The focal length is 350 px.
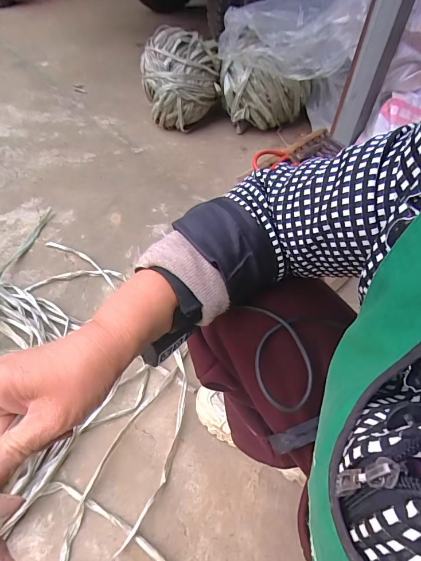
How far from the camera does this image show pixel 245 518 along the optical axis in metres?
0.61

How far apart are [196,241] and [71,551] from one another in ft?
1.95

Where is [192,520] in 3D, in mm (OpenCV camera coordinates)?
(-31, 415, 606)

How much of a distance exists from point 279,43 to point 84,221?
2.781 ft

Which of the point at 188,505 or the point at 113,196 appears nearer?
the point at 188,505

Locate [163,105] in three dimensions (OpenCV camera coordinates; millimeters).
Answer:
(-187, -700, 1398)

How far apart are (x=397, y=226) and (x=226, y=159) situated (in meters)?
1.23

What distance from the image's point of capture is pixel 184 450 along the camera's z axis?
2.204 feet

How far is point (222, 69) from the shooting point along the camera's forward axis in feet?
4.50

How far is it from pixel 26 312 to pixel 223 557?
0.65 metres

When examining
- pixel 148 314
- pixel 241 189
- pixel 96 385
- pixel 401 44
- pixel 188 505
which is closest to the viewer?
pixel 96 385

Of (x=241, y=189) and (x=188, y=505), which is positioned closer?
(x=241, y=189)

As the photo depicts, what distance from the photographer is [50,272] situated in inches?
37.67

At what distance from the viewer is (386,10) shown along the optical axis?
0.85 m

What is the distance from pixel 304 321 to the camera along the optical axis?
388 millimetres

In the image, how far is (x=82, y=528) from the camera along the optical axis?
594mm

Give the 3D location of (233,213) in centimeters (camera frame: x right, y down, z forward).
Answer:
(2.0, -5.9, 30.9)

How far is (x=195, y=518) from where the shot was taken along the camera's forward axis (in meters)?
0.61

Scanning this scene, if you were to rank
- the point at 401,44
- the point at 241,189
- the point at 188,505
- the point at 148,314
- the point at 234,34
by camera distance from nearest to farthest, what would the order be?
the point at 148,314 → the point at 241,189 → the point at 188,505 → the point at 401,44 → the point at 234,34

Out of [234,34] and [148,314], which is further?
[234,34]

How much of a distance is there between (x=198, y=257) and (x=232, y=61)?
132.9 centimetres

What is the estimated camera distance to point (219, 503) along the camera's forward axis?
0.62 metres

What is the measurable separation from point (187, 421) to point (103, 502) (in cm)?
19.8
